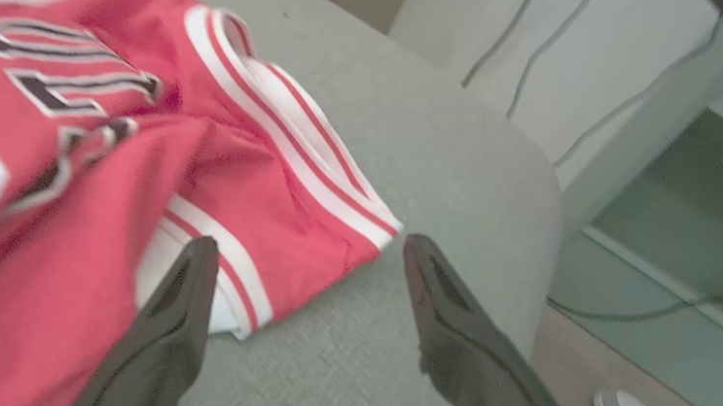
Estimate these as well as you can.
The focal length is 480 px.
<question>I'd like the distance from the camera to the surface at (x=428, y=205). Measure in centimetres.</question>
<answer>about 29.1 centimetres</answer>
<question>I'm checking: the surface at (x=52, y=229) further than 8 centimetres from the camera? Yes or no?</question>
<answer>yes</answer>
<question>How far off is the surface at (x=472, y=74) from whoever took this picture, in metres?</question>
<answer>about 0.945 metres</answer>
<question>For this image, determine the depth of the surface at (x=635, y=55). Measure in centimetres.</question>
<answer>about 82.8 centimetres</answer>
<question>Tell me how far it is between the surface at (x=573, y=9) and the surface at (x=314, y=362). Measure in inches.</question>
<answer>about 33.4 inches</answer>
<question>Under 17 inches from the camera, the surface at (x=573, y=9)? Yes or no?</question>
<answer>no</answer>
